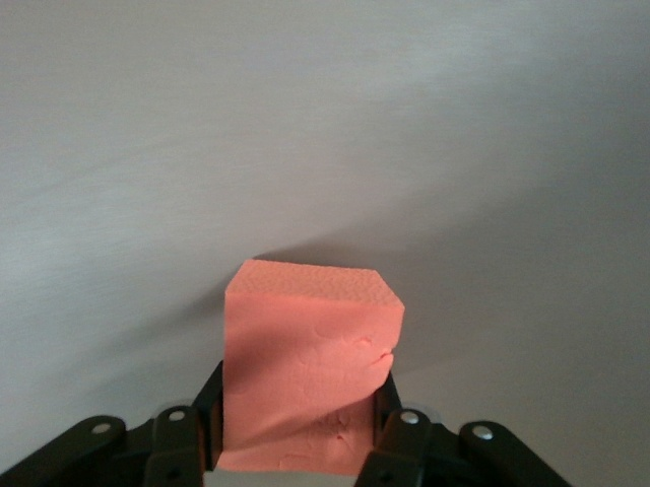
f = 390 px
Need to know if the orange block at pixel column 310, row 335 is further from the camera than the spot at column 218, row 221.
No.
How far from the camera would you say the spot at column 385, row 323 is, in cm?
Estimated at 13 centimeters.
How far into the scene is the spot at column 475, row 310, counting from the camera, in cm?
Looks like 19 centimeters.
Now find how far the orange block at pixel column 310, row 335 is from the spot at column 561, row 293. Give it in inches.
They're about 5 inches apart.
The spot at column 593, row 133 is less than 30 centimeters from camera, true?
Yes.
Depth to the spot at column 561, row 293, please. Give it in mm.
It's about 187 millimeters away.
